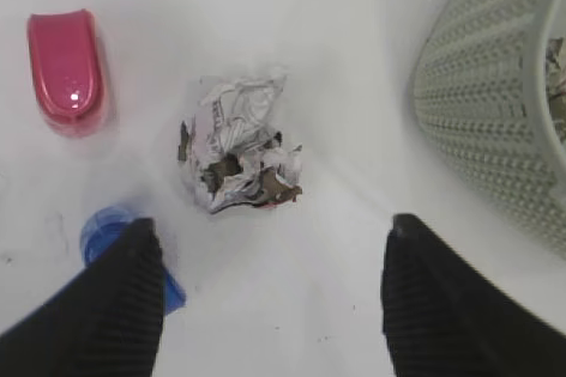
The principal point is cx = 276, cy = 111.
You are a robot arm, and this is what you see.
What translation, in centimetres, carries the fingertip point onto the pink sharpener? Express it along the camera axes: x right, y down, z forward.
Answer:
[-5.8, -3.7, 4.8]
